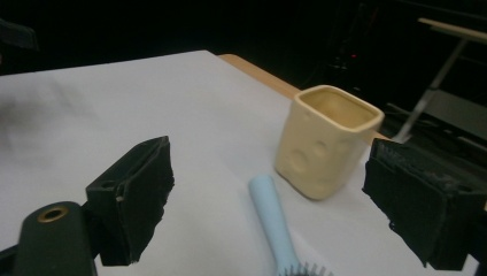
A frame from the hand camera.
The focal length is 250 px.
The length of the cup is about 13.1 cm.
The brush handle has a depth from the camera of 27.1 cm.
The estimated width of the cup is 9.2 cm.
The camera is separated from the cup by 27.6 cm.
